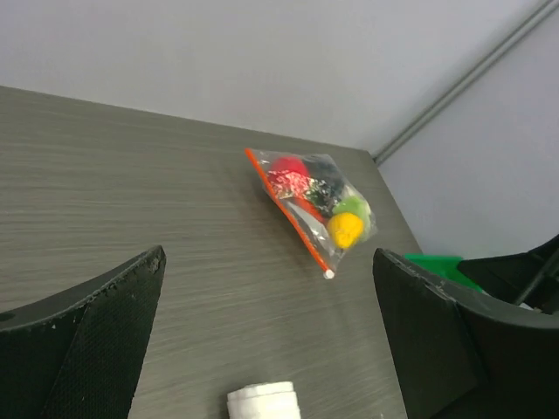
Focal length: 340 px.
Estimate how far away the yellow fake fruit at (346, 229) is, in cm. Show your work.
Physical size ≈ 5.8 cm
Edges: (333, 216), (356, 240)
Size in pixels = sqrt((356 - 333)^2 + (240 - 216)^2) = 33 px
Depth = focal length * physical size / size in pixels = 340 * 5.8 / 33 = 59.8 cm
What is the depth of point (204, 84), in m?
0.638
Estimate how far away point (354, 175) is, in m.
0.874
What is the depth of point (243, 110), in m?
0.729
